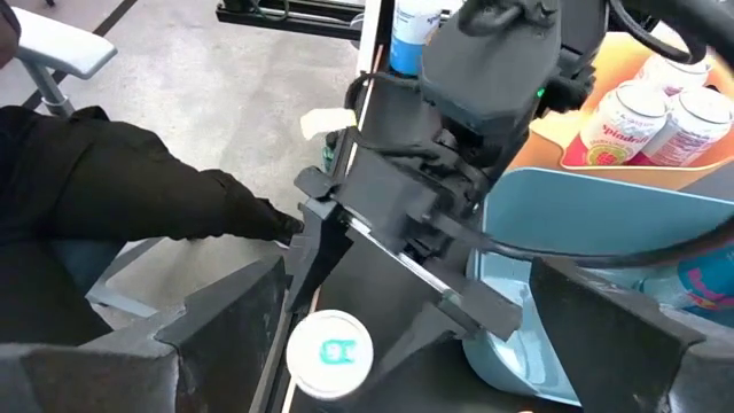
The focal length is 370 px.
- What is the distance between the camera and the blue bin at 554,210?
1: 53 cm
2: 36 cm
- 2
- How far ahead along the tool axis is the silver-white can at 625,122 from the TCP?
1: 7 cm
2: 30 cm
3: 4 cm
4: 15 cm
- 2
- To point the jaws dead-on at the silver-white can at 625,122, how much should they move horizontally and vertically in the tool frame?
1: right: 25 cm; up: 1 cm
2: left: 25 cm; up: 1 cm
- 1
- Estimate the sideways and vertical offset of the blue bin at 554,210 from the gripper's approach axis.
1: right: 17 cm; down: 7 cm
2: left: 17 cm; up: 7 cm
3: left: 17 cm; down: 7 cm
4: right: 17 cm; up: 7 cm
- 1
